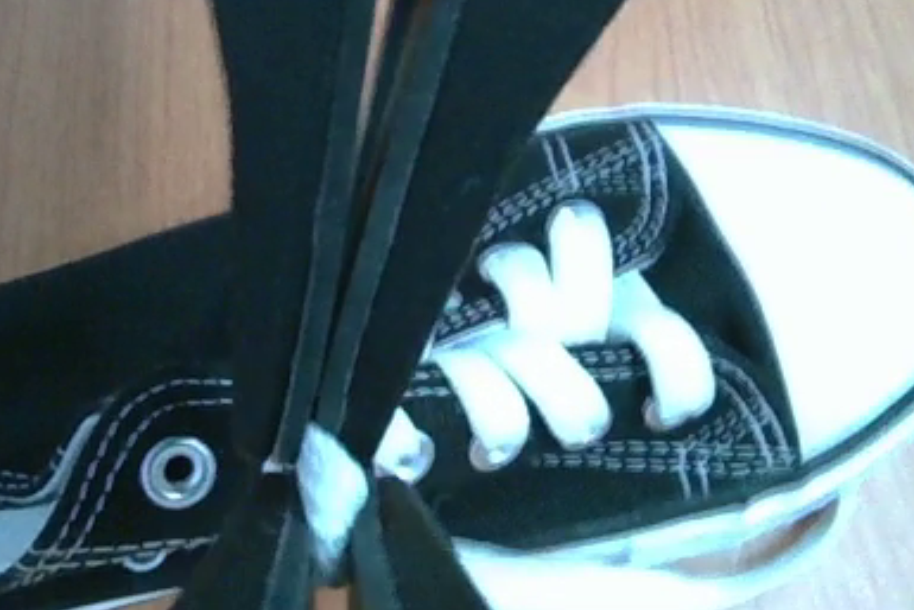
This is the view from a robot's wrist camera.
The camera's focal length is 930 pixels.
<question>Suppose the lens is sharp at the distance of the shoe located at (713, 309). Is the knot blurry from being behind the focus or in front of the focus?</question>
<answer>in front of the focus</answer>
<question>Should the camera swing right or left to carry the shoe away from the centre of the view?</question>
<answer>left</answer>
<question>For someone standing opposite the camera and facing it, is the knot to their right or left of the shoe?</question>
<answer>right</answer>
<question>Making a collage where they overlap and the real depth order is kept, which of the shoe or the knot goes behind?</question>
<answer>the shoe</answer>
